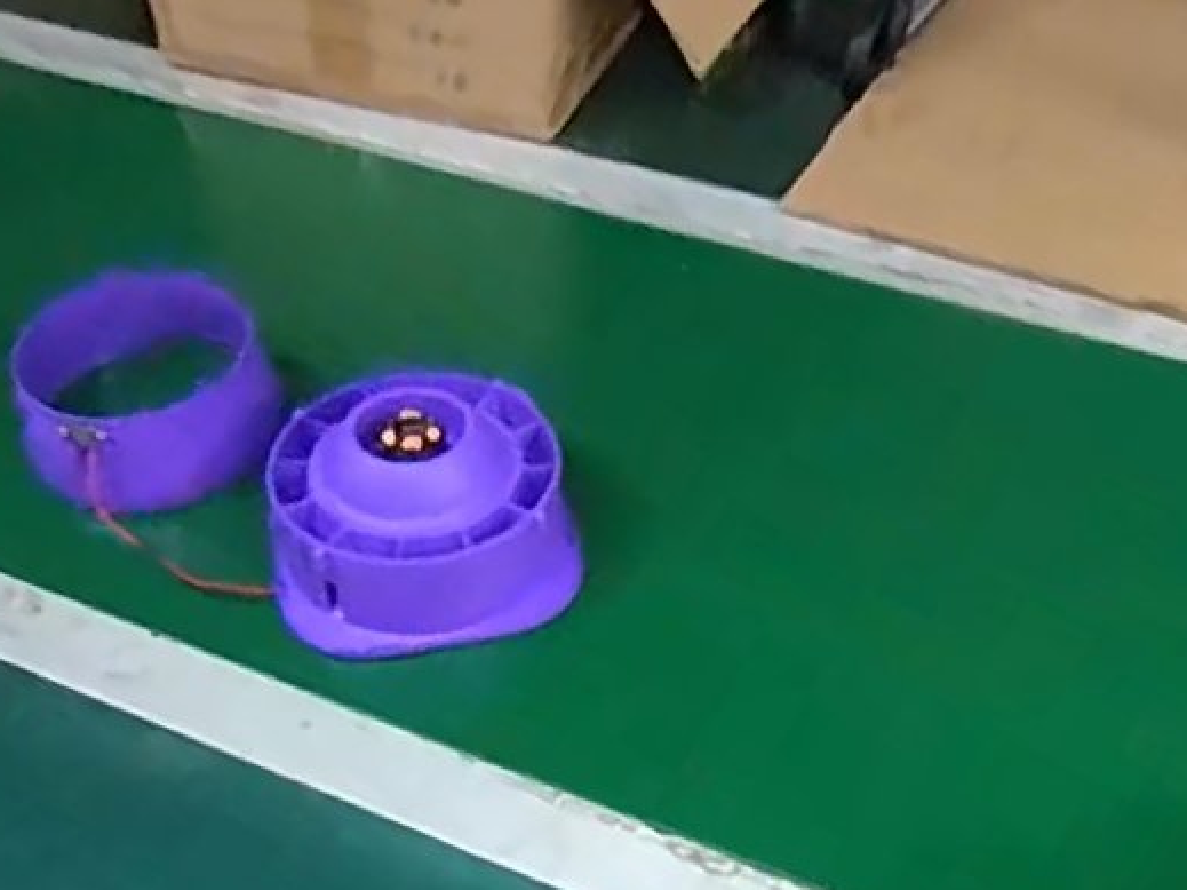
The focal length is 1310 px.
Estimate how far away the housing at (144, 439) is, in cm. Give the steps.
Edge pixels: (10, 392), (283, 392)
True size: about 13.2 cm
Size in the image = 283 - 10 = 273 px
Distance from the camera = focal length * true size / size in the image = 1310 * 13.2 / 273 = 63.3 cm
